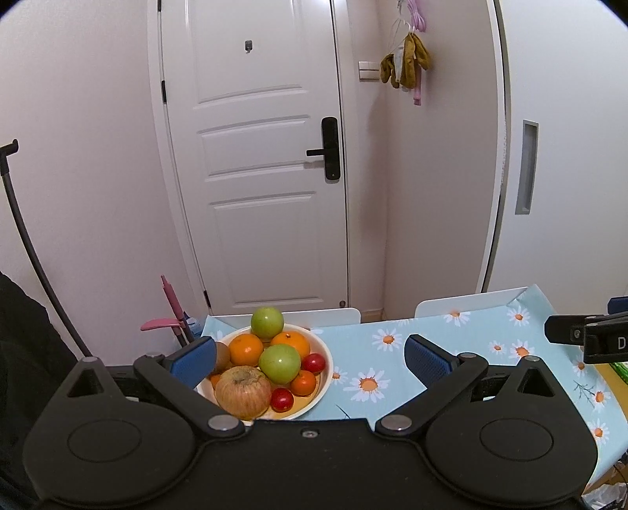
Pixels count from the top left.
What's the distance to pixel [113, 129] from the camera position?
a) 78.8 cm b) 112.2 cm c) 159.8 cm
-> a
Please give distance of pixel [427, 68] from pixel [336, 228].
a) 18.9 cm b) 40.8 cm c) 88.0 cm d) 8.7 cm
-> c
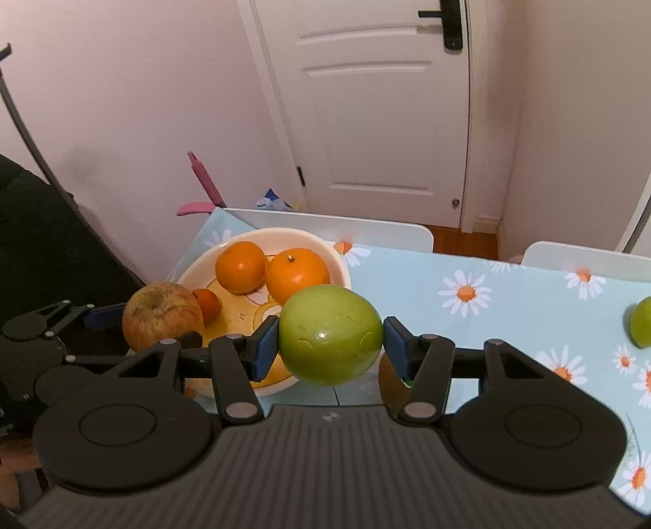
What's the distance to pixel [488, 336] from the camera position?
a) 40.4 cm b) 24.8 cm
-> b
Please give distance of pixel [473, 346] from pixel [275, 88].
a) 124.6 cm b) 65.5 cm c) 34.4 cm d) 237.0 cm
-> a
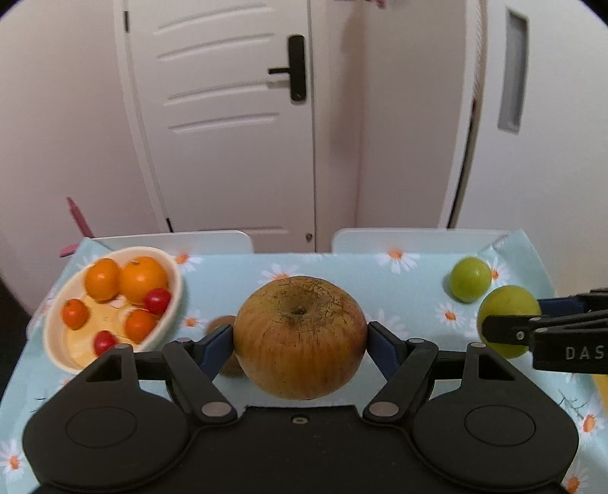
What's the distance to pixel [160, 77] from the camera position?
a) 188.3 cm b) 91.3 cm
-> b
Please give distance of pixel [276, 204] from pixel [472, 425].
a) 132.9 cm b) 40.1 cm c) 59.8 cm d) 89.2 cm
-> a
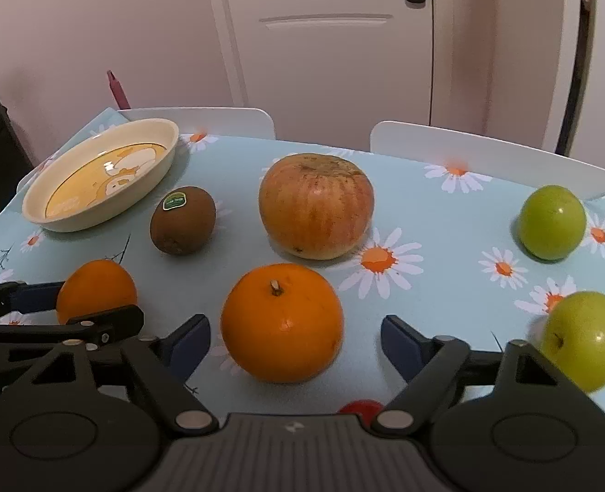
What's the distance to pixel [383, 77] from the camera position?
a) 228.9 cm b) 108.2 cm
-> b
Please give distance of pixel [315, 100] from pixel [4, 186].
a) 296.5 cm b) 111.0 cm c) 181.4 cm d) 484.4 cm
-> b
